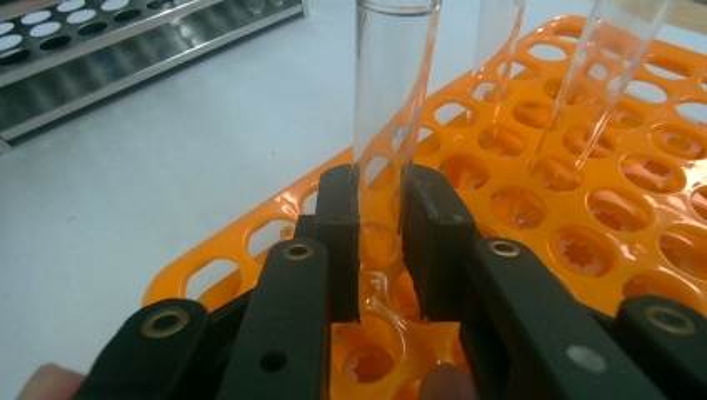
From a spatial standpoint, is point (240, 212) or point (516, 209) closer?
point (516, 209)

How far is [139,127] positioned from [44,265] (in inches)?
3.95

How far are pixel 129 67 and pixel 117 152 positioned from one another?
2.75 inches

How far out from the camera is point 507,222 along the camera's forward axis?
11.9cm

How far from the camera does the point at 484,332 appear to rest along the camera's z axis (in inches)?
2.73

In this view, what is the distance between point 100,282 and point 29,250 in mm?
49

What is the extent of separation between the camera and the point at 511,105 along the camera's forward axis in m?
0.150

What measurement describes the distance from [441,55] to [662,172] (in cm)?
17.3

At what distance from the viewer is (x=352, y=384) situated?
0.261 ft

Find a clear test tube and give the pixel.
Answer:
(392,100)

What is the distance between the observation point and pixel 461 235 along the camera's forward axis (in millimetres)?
73

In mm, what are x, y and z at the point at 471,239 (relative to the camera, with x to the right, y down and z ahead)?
(24, 8, 74)

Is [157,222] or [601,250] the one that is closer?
[601,250]

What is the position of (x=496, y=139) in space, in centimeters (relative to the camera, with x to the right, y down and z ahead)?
(5.6, -2.4, 14.3)

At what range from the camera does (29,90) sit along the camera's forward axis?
0.229m

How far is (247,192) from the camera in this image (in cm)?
19.6

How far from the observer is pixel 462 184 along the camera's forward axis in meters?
0.135

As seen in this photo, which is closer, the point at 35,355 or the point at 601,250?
the point at 601,250
